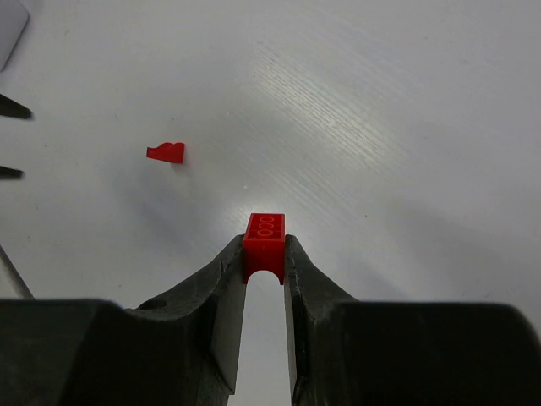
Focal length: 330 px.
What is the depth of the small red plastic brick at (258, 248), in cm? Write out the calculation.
Physical size ≈ 1.5 cm
Opposite edges: (243, 248), (284, 248)
Size in the image = 284 - 243 = 41 px
Depth = focal length × physical size / size in the image = 330 × 1.5 / 41 = 12.1 cm
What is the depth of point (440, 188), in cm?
22.9
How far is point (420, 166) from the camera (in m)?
0.23
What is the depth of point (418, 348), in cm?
3.1
